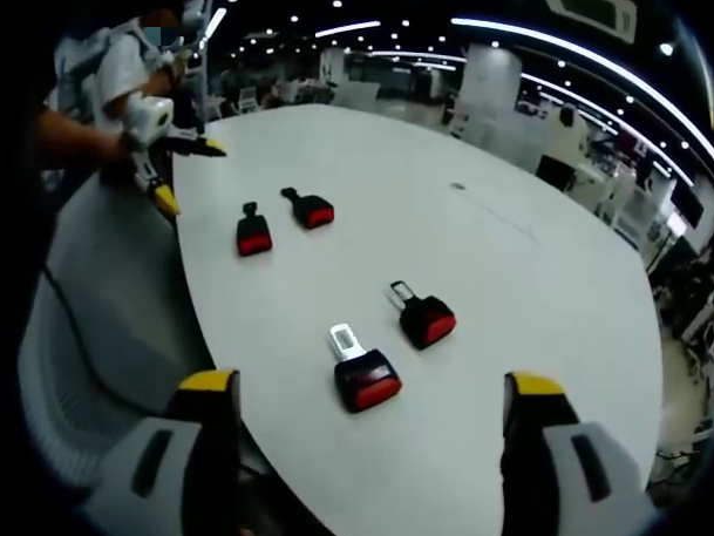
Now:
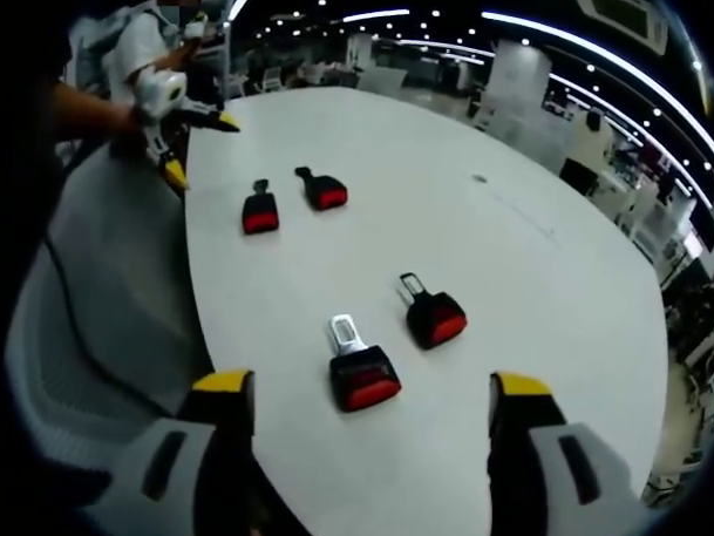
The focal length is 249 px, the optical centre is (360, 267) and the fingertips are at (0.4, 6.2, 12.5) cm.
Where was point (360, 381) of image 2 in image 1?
[364, 383]
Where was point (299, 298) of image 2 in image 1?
[298, 313]
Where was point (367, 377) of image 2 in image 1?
[370, 378]
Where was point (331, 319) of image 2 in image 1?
[330, 330]
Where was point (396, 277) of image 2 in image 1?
[387, 285]
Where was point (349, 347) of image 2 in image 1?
[351, 353]
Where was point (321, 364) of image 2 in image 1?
[326, 370]
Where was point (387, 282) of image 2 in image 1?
[378, 290]
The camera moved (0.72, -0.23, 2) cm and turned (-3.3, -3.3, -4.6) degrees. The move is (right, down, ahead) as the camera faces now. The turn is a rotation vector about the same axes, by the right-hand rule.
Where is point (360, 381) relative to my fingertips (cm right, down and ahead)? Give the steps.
Same point in image 1: (364, 383)
Lens distortion: small
Without the rotation = (364, 383) rotated by (3.3, 3.3, 4.6) degrees = (370, 367)
Disparity in y = 367 - 381 = -14 px
Pixels from centre = 367 - 267 = 100 px
Depth = (focal length × move down - pixels from centre × move ahead) / disparity = (249 × (-0.23) - 100 × 2) / (-14) = (-57.27 - 200) / (-14) = -257.27 / (-14) = 18.4 cm
Right of the camera ≈ 0.0 cm
Down from the camera ≈ 9.1 cm
From the fingertips = (right, down, depth) - fingertips = (0.0, 9.1, 18.4) - (0.4, 6.2, 12.5) = (-0.4, 2.9, 5.9) cm
Between the fingers? no
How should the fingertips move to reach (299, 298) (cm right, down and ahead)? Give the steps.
Same point in image 1: (298, 313)
Lens distortion: too large to triangulate
Depth ≈ 25.6 cm
Right of the camera ≈ -6.4 cm
Down from the camera ≈ 3.3 cm
From the fingertips = (right, down, depth) - fingertips = (-6.4, 3.3, 25.6) - (0.4, 6.2, 12.5) = (-6.8, -2.9, 13.1) cm
Between the fingers? no
